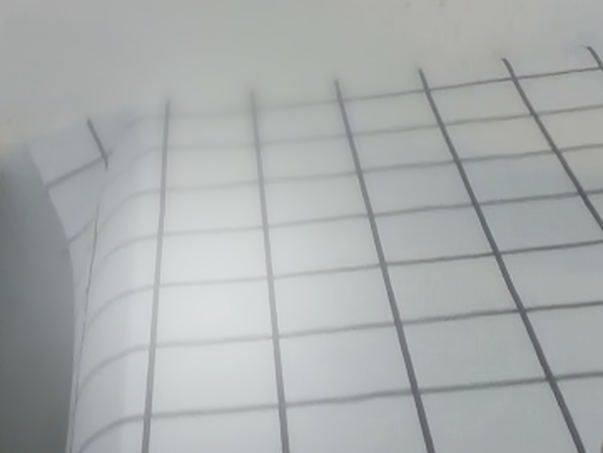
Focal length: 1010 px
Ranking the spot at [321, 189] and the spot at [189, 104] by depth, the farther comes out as the spot at [189, 104].
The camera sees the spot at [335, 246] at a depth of 47.8cm.
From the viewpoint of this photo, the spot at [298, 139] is 57.4cm away.
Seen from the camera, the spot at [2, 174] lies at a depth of 63.5cm.
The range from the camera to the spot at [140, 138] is 59.0cm.
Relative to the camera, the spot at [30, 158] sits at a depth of 63.9cm.
